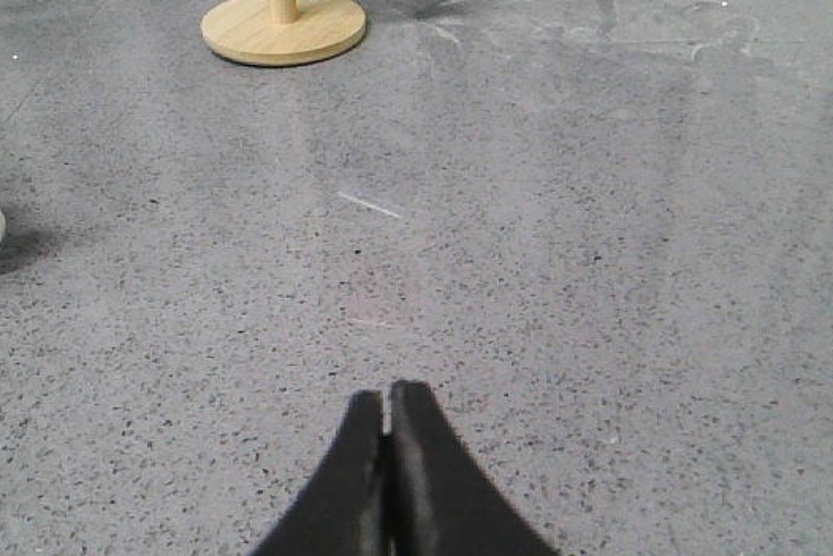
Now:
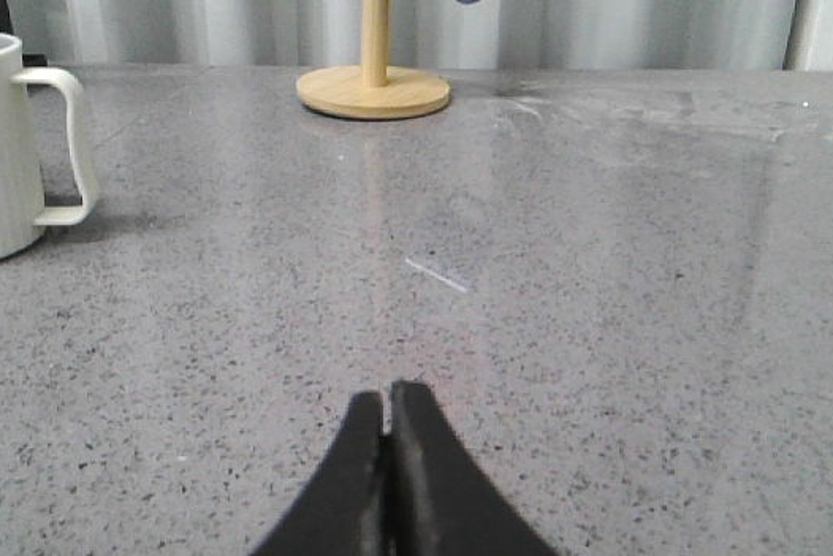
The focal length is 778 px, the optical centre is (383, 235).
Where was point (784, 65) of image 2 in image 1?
out of view
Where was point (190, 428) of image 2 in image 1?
[134, 512]
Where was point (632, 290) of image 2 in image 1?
[553, 282]
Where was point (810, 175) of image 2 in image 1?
[725, 105]
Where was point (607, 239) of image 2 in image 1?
[529, 216]
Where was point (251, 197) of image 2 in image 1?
[168, 190]
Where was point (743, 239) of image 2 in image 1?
[659, 202]
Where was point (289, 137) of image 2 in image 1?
[200, 98]
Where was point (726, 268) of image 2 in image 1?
[642, 243]
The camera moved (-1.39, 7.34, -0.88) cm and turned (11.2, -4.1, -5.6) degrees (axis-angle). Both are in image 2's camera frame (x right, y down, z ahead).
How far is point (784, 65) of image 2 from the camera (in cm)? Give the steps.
Same point in image 1: out of view, so can't triangulate
Depth ≈ 75.6 cm
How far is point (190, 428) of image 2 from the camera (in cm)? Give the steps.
Same point in image 1: (134, 512)
Lens distortion: small
Without the rotation = (134, 512) rotated by (-11.2, 4.1, 5.6) degrees = (139, 664)
Shift in y = 664 - 428 = 236 px
Pixels from centre = 664 - 235 = 429 px
Depth = (focal length * move down - pixels from centre * move ahead) / shift = (778 * 7.34 - 429 * (-0.88)) / 236 = (5710.52 - (-377.52)) / 236 = 6088.04 / 236 = 25.8 cm
